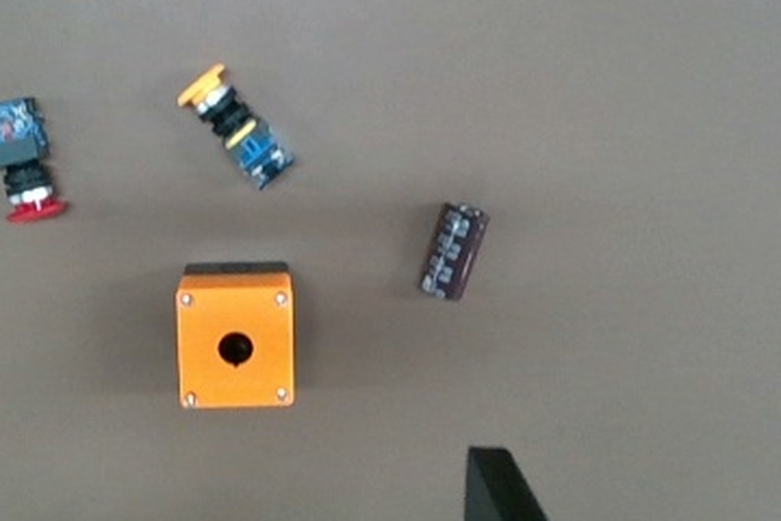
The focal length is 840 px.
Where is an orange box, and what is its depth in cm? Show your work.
Location: (237, 341)
Edges: (178, 335), (293, 335)
Span in pixels = 293 - 178 = 115 px
Actual span ≈ 7.2 cm
Depth = focal length · actual span / span in pixels = 840 · 7.2 / 115 = 52.6 cm
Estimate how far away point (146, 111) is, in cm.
56.2
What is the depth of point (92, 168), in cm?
56.7
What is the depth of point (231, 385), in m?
0.529
